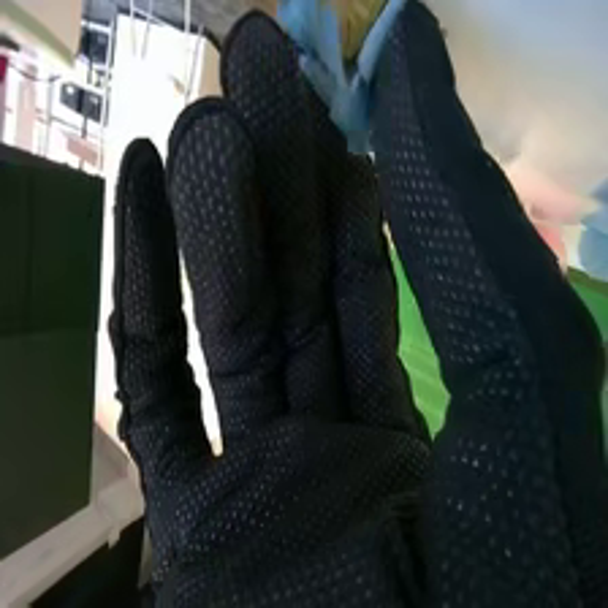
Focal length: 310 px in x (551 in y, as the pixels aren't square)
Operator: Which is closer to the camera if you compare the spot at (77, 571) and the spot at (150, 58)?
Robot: Between the spot at (77, 571) and the spot at (150, 58), the one that comes first in depth is the spot at (77, 571).
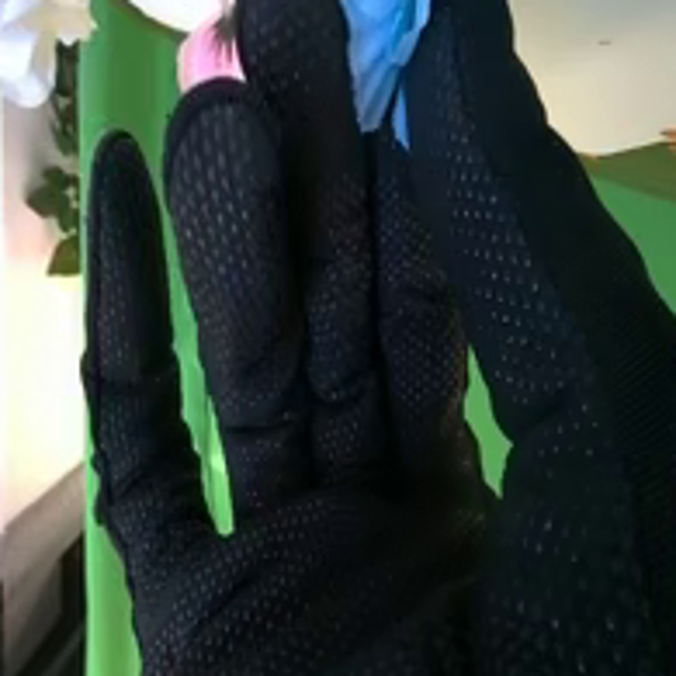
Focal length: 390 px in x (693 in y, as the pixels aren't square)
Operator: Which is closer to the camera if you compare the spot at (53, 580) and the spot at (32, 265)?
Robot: Between the spot at (53, 580) and the spot at (32, 265), the one that comes first in depth is the spot at (32, 265).
